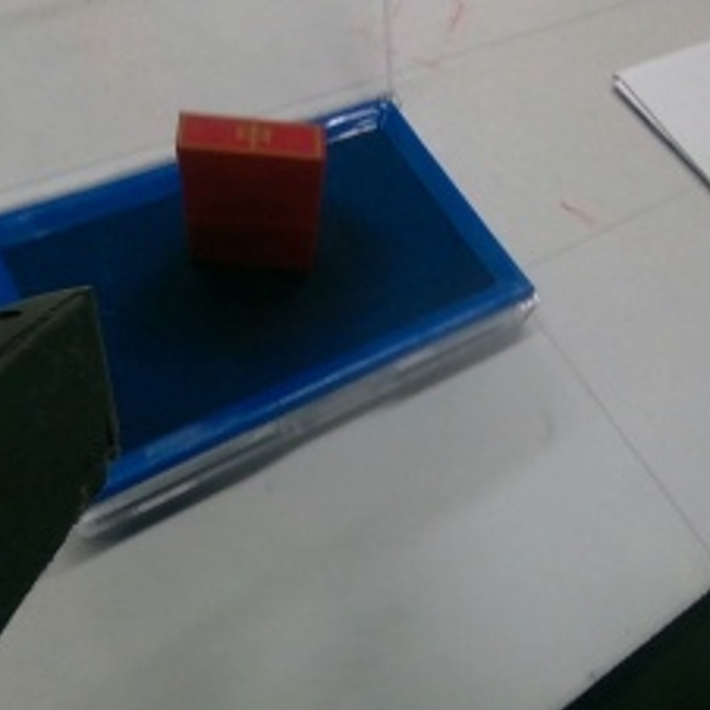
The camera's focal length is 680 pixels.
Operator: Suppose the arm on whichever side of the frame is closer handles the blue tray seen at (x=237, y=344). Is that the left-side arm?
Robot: yes
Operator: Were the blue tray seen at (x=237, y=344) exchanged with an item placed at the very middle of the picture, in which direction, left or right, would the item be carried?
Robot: left
